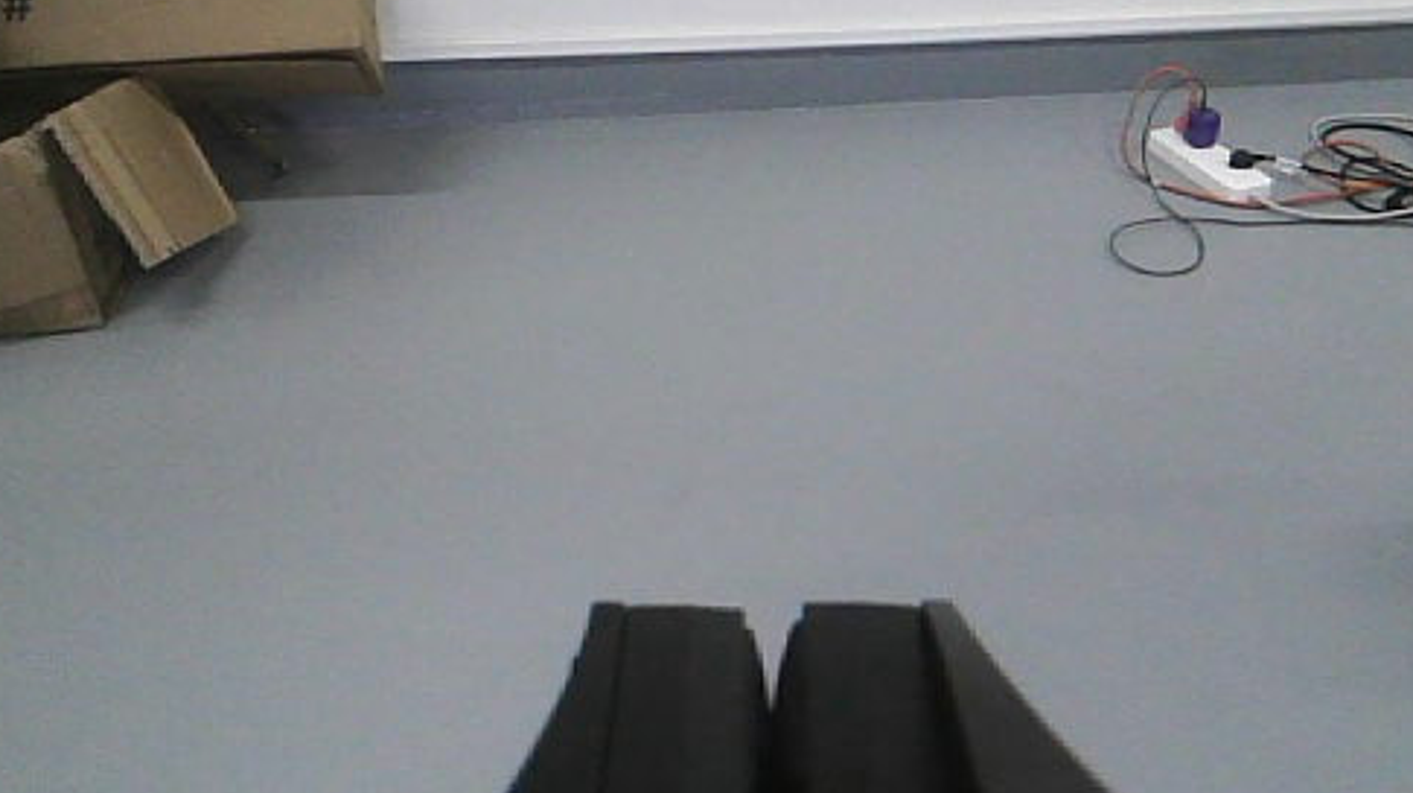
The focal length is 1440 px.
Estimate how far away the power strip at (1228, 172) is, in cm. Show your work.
Actual span ≈ 19.9 cm
Endpoints: (1148, 146), (1273, 188)
Span in pixels = √((1273 - 1148)² + (188 - 146)²) = 132 px
Distance = focal length · actual span / span in pixels = 1440 · 19.9 / 132 = 217.1 cm
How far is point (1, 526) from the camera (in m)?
1.51
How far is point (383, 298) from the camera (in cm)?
189.1
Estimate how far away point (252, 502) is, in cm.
154.9
